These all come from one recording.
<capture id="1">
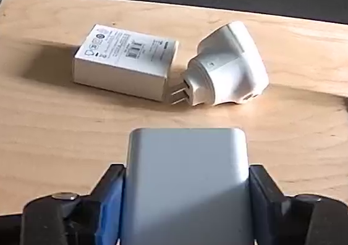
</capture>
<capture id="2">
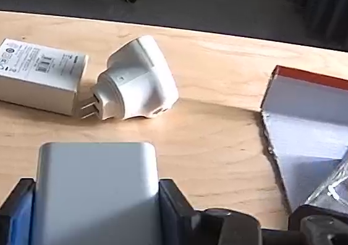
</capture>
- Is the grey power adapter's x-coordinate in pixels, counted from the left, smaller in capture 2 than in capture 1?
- Yes
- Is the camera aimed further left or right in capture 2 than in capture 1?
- Right
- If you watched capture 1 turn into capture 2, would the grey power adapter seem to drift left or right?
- Left
